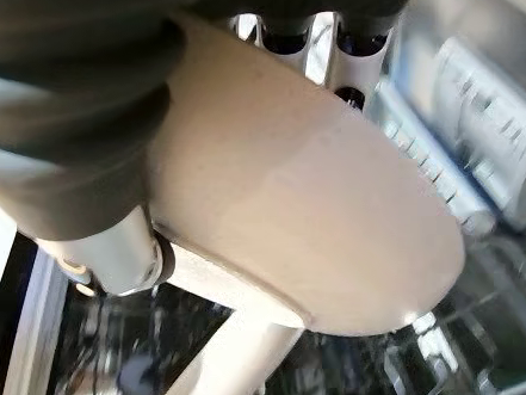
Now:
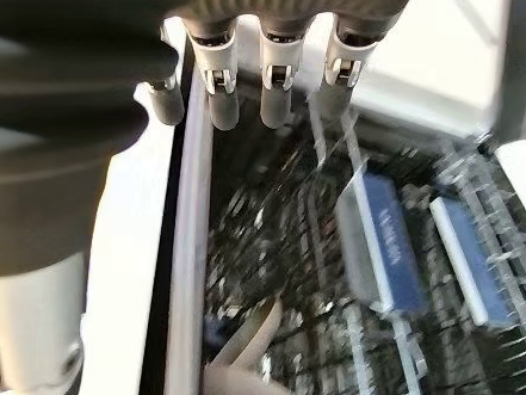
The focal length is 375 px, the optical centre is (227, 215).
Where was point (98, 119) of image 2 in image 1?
on the gripper
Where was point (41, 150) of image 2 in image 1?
on the gripper
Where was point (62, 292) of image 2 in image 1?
on the gripper
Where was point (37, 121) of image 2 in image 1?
on the gripper
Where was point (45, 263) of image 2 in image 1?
on the gripper
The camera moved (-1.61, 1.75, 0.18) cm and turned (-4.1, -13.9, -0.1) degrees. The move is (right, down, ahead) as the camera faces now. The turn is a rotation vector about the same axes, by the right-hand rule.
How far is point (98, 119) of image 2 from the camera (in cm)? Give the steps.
Match in image 1: it moves with the camera, so can't triangulate
Depth by eye ≈ 6.0 cm
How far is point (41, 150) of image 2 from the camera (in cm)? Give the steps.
Match in image 1: it moves with the camera, so can't triangulate
Depth by eye ≈ 5.5 cm
